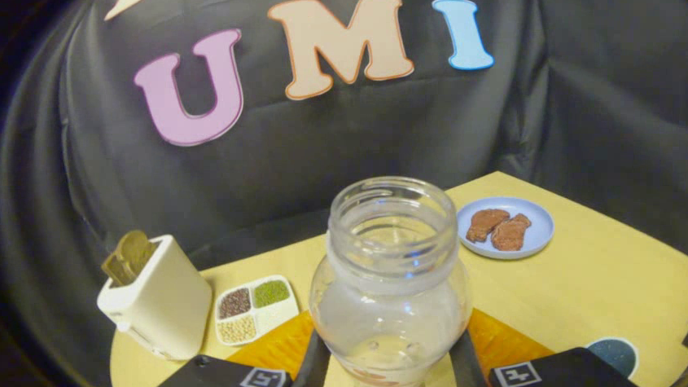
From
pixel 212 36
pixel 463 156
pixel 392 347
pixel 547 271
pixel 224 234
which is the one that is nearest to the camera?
pixel 392 347

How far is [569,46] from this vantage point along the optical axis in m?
0.65

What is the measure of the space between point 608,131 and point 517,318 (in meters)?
0.95

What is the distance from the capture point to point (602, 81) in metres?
0.56

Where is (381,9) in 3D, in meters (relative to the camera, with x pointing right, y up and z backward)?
(0.069, 0.585, -0.563)

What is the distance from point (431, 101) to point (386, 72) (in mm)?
166

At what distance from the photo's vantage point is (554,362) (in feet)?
0.16

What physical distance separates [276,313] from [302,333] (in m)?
0.30

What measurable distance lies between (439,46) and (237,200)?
75.2 cm

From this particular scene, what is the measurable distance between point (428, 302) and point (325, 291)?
4.0cm

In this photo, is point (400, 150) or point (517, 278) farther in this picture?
point (400, 150)

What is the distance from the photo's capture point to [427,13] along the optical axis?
59.9 centimetres

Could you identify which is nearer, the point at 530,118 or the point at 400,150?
the point at 400,150

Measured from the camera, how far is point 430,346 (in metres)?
0.08

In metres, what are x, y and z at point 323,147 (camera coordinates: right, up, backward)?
(-0.054, 0.132, -0.671)

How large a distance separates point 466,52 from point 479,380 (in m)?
0.91

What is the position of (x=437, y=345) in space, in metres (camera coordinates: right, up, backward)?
(0.034, -0.069, -0.085)

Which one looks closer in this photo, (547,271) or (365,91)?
(547,271)

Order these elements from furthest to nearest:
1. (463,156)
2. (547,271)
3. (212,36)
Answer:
(463,156)
(212,36)
(547,271)

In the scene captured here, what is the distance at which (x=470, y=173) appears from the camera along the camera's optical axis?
813mm

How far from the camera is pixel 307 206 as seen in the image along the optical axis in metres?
0.72

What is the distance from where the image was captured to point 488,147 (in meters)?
0.79

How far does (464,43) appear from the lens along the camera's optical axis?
65.7 cm
